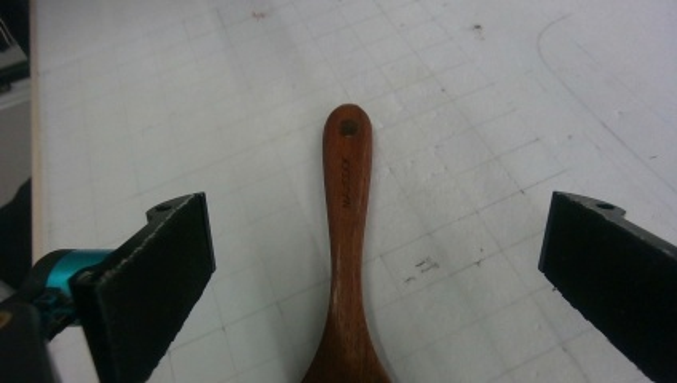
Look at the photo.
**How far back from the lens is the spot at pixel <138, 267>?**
66 mm

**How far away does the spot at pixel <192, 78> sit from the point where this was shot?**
207 mm

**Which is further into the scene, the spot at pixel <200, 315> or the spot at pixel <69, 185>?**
The spot at pixel <69, 185>

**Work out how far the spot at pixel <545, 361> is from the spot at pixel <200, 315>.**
136 mm

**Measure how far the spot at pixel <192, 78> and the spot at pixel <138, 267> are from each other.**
170 mm

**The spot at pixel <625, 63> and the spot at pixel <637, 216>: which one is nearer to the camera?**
The spot at pixel <637, 216>

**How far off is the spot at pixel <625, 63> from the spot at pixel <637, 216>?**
86 mm

